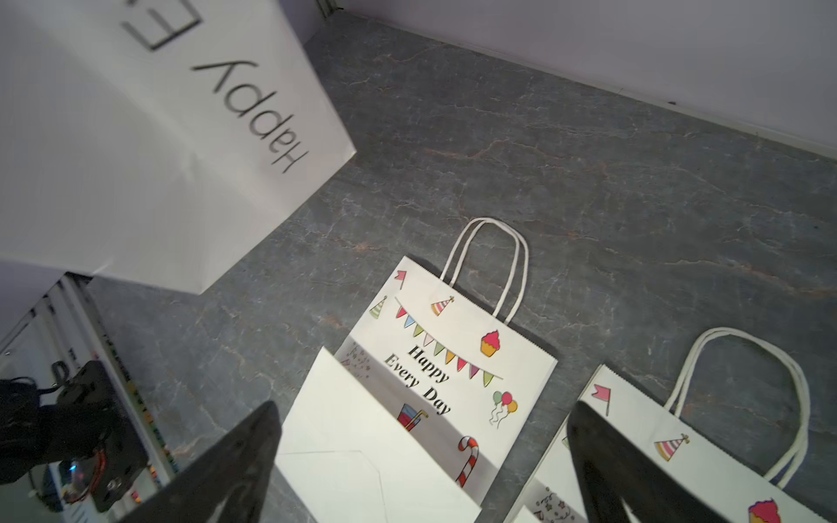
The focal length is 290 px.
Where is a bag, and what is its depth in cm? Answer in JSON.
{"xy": [454, 376], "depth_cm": 32.2}
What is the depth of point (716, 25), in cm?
29.7
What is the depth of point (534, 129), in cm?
41.3
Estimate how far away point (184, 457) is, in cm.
36.8
